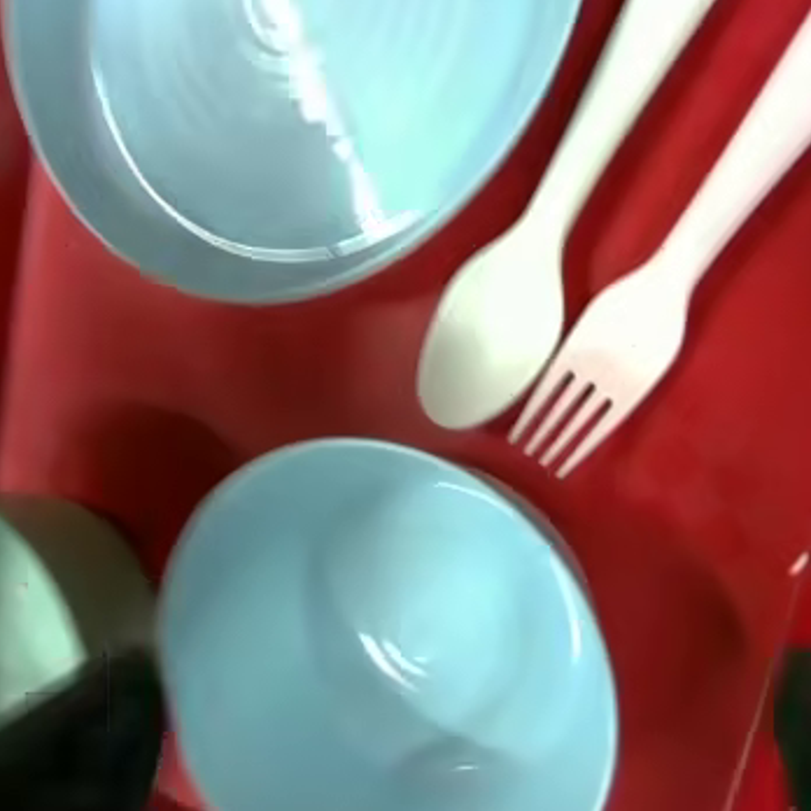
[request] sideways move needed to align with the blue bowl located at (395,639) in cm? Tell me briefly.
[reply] For the blue bowl: 2.2 cm left.
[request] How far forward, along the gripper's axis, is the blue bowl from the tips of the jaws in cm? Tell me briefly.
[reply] 10.3 cm along the approach axis.
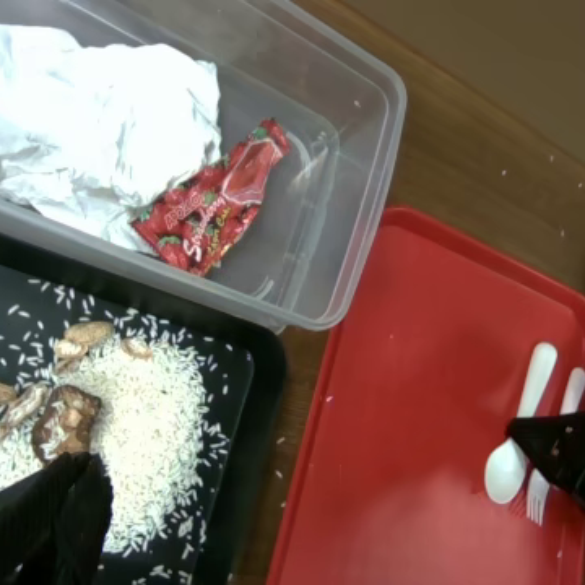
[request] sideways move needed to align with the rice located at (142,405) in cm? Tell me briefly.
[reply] For the rice located at (142,405): 13.9 cm left.
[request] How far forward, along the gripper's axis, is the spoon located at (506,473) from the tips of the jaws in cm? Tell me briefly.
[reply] 26.8 cm along the approach axis.
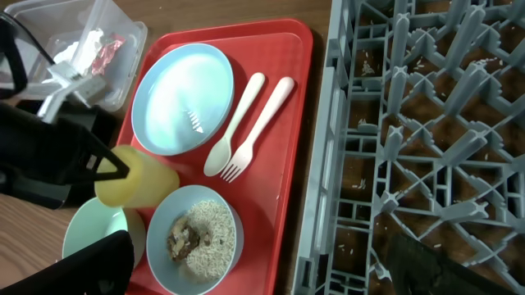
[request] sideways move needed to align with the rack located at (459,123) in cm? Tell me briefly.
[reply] For the rack located at (459,123): 19.8 cm right.
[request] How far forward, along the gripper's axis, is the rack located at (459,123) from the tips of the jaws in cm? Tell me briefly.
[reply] 17.8 cm along the approach axis.
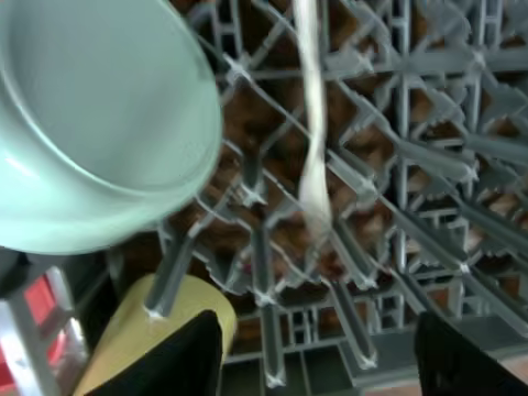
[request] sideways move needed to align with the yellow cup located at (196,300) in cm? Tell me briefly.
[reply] For the yellow cup located at (196,300): 7.4 cm left.
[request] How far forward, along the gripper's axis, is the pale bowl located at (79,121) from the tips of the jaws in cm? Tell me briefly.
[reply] 3.8 cm along the approach axis.
